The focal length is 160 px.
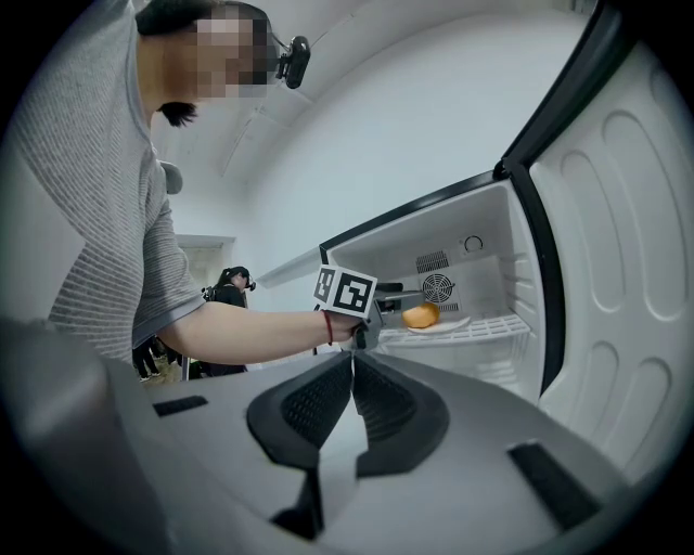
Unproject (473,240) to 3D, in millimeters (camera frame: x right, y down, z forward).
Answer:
(317, -86, 355)

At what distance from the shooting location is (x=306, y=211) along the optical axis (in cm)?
143.9

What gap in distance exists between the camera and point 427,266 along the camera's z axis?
434 millimetres

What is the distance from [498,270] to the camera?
0.319 meters

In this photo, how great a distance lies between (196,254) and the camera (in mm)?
2981

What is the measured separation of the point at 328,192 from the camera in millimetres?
1263

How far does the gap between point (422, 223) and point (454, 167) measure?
0.724m

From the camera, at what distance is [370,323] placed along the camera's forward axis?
0.821 ft

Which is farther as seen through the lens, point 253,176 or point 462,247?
point 253,176

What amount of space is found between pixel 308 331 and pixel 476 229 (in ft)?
1.428

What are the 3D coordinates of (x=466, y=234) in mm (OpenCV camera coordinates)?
(303, -101, 363)

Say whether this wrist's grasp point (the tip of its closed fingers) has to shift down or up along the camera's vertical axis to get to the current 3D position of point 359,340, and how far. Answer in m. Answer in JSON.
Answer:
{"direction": "down", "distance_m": 0.063}

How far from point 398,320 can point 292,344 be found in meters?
0.334

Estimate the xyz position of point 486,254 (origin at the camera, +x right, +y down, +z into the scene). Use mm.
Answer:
(343, -49, 337)

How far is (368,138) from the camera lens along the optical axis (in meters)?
0.978

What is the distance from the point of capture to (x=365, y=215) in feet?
3.491

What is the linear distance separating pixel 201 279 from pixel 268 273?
2.707m

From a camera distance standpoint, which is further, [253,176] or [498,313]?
[253,176]

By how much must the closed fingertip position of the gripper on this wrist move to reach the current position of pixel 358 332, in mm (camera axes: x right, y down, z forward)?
(23, 46, 160)

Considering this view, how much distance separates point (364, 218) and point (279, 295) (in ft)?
4.643

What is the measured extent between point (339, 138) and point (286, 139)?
1.057 metres

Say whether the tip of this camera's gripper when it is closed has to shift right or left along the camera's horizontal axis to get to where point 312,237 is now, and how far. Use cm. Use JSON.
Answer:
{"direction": "left", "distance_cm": 31.4}

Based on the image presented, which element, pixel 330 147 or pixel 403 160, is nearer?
pixel 403 160

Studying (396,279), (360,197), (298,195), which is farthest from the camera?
(298,195)

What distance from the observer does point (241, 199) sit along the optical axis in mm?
2321

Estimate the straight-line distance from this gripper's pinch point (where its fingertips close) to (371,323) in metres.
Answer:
0.152

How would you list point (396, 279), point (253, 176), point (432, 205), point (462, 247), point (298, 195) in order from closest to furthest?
point (432, 205)
point (462, 247)
point (396, 279)
point (298, 195)
point (253, 176)
